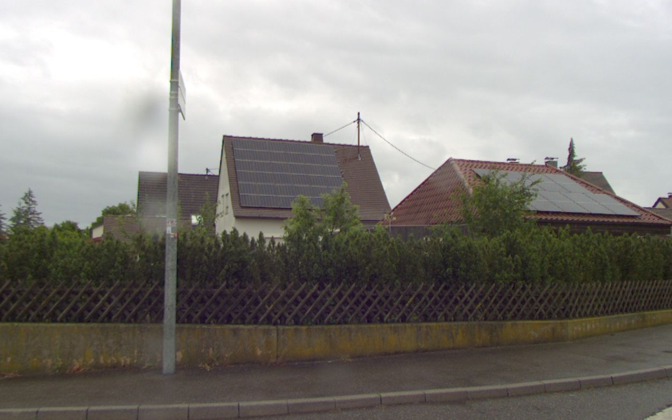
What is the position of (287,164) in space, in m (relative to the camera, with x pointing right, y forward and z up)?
(-2.87, 33.22, 2.58)

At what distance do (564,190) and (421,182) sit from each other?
542 cm

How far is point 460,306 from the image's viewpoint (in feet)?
29.4

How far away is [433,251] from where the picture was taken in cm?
903

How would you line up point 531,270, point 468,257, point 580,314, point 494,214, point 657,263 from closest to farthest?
1. point 468,257
2. point 531,270
3. point 580,314
4. point 657,263
5. point 494,214

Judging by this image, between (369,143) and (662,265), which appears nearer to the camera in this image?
(662,265)

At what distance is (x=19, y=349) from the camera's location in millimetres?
7286

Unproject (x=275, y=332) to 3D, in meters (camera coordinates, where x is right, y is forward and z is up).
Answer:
(-0.83, 7.62, -1.60)

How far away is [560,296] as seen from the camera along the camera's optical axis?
394 inches

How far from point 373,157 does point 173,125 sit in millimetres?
29074

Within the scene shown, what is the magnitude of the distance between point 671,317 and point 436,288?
5996mm

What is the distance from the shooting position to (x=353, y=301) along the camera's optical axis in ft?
26.7

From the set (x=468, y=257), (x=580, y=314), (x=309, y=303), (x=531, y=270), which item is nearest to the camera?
(x=309, y=303)

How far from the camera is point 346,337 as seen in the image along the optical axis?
799cm

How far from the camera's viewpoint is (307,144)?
34878 millimetres

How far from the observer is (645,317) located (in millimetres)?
11243

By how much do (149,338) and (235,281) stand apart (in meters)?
1.43

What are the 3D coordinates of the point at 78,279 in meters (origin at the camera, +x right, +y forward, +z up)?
(-3.57, 7.56, -0.91)

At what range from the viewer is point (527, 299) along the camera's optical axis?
9769mm

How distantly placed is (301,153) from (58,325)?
2733 cm

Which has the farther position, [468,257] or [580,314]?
[580,314]

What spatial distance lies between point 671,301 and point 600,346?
13.8 feet
